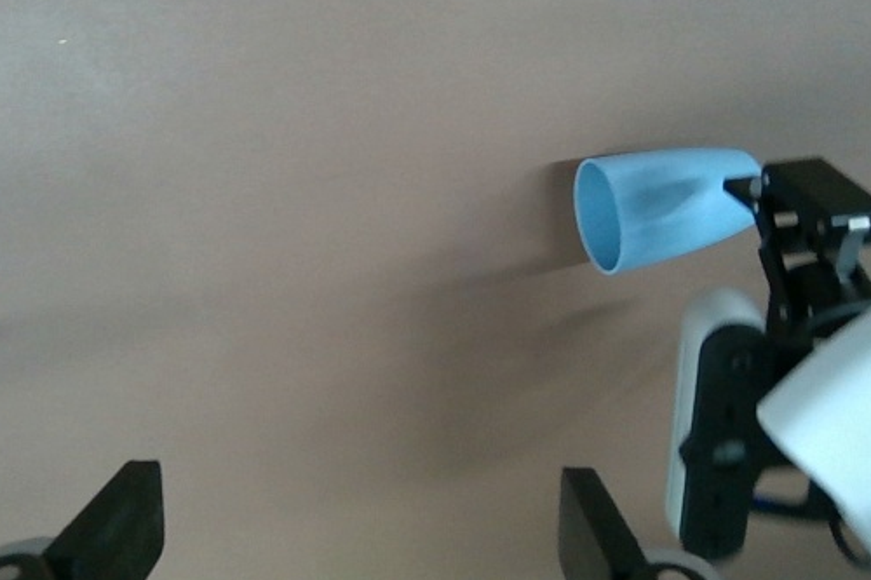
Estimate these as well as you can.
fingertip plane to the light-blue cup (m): 0.27
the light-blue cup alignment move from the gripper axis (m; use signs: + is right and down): [0.16, -0.07]
